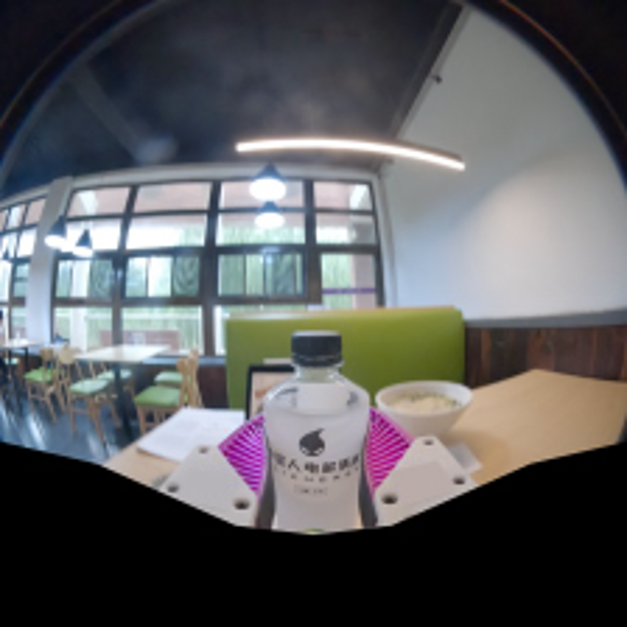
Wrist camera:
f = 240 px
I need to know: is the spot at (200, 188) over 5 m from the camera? No.
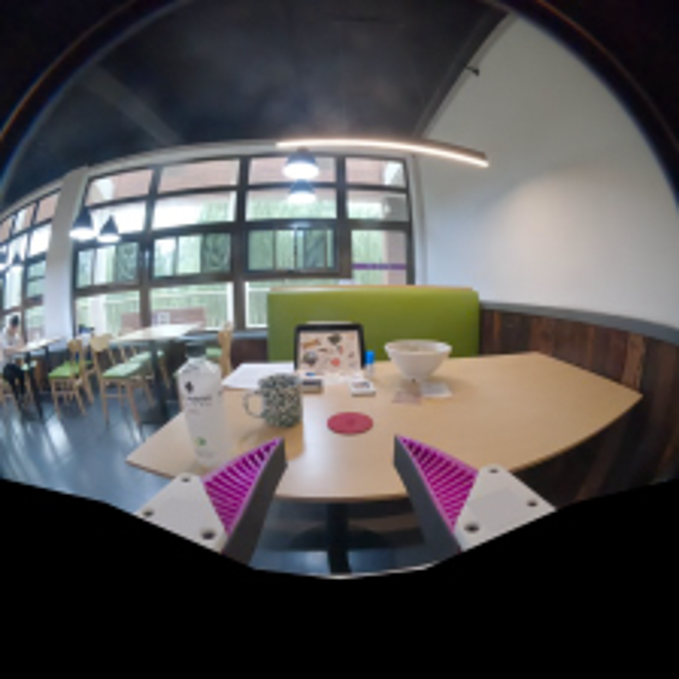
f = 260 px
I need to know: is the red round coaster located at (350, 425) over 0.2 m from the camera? Yes.
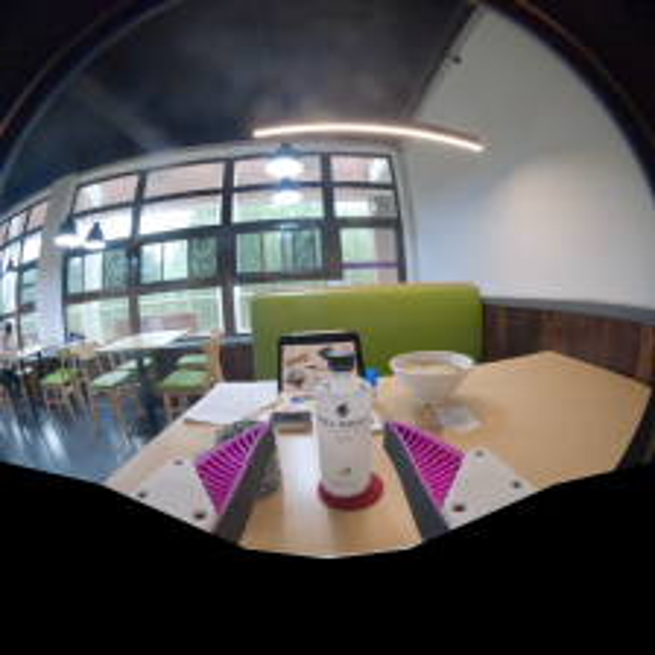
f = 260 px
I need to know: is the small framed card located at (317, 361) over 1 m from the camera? No.
